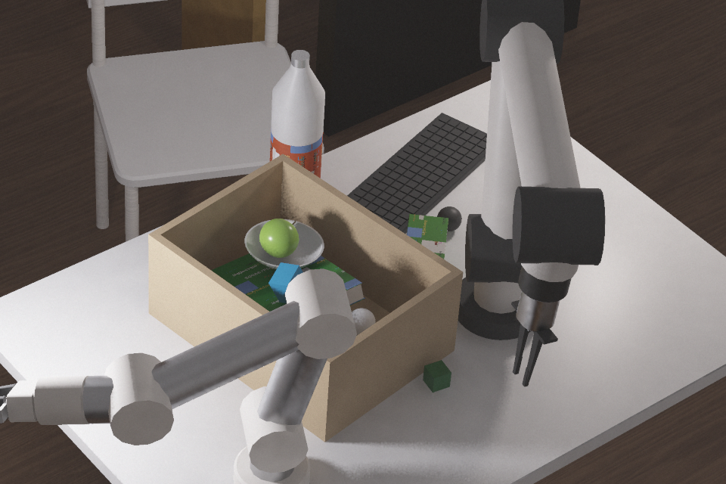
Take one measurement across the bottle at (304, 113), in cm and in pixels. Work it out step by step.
Real size ~ 8.7 cm
Endpoints: (272, 112), (324, 114)
Apparent size = sqrt((324 - 272)**2 + (114 - 112)**2) = 52 px
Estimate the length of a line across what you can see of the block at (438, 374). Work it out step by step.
Real size ~ 4.5 cm
Endpoints: (424, 380), (450, 371)
Apparent size = sqrt((450 - 424)**2 + (380 - 371)**2) = 28 px
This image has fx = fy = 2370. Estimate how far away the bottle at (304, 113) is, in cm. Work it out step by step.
Depth = focal length * real size / apparent size = 2370 * 8.7 / 52 = 396.5 cm
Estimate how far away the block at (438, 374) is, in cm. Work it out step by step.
Depth = focal length * real size / apparent size = 2370 * 4.5 / 28 = 380.9 cm
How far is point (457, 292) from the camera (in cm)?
372.5
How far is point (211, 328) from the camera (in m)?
3.729
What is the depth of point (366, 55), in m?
5.601
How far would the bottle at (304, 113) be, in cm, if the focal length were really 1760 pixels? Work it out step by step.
Depth = focal length * real size / apparent size = 1760 * 8.7 / 52 = 294.5 cm
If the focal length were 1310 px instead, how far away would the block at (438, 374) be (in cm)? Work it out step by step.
Depth = focal length * real size / apparent size = 1310 * 4.5 / 28 = 210.5 cm
